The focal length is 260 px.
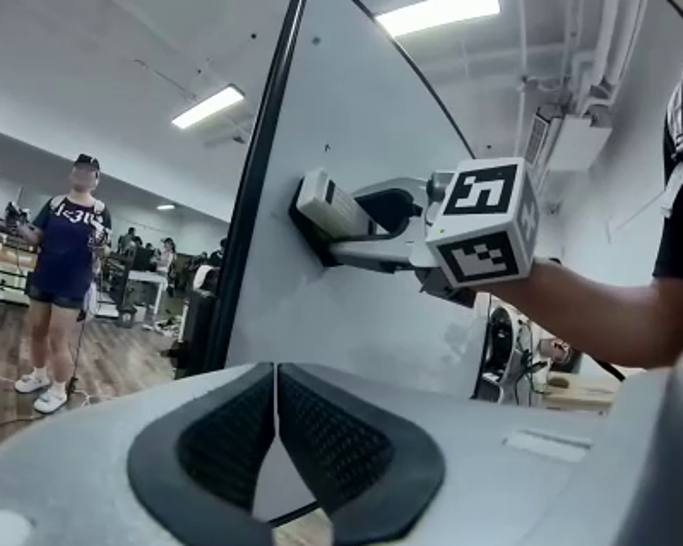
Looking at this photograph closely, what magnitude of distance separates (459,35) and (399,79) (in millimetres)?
2291

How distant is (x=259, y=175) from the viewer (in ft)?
0.759

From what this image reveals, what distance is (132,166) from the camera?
9.190 ft

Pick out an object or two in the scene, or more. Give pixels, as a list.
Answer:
- person (62, 262)

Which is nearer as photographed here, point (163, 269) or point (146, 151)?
point (146, 151)

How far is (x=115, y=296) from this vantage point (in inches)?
127.46

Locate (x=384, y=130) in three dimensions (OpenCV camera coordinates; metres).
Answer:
(0.083, -0.244, 0.418)

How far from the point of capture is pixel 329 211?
257 mm

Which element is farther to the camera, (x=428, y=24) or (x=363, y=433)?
(x=428, y=24)

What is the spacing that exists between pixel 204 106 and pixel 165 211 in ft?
7.526

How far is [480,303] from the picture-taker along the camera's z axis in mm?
1018

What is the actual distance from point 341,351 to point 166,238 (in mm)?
4559

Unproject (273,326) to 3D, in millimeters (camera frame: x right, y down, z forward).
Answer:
(-68, 55, 256)

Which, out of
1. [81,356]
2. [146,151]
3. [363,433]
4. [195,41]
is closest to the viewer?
[363,433]

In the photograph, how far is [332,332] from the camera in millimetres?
330

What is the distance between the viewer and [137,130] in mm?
2753

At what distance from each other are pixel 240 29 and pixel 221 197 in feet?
8.957

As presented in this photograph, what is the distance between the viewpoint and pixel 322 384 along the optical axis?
0.314 feet
